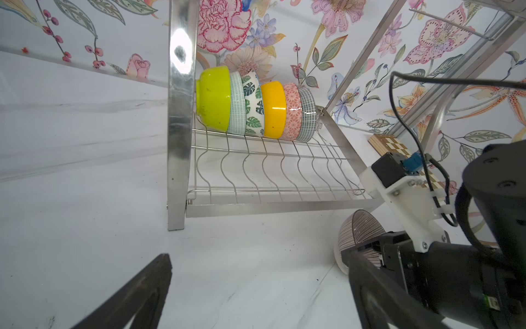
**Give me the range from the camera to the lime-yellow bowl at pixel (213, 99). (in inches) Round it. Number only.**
12

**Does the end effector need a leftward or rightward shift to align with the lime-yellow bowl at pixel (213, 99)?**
left

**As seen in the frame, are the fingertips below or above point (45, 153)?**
below

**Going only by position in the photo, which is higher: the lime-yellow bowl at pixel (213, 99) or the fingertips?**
the lime-yellow bowl at pixel (213, 99)

